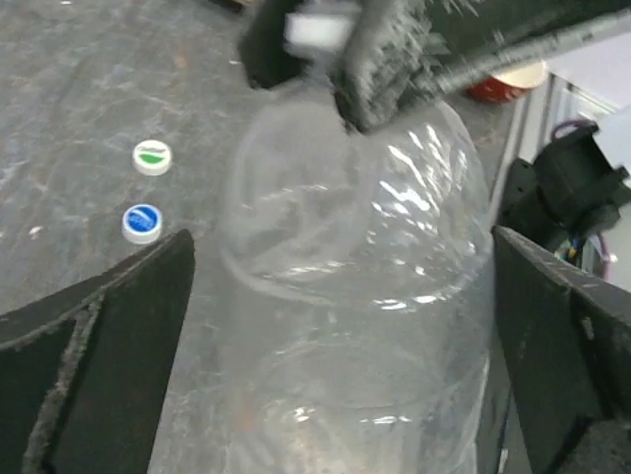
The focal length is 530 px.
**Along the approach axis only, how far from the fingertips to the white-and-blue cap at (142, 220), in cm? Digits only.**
16.4

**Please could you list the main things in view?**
I can see a clear plastic bottle, dark gripper parts, two small round caps, a reddish round object and some black equipment on the right.

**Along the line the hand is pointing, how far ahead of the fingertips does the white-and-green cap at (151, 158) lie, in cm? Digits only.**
22.8

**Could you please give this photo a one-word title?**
Bottle

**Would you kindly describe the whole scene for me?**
A clear plastic bottle fills the middle of the view, with dark gripper parts around it. Below is a grey, worn-looking surface with two small round caps lying on it. Some dark equipment and a reddish round object can be seen towards the right.

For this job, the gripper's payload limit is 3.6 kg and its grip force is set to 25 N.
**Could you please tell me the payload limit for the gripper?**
The gripper's payload limit is 3.6 kg.

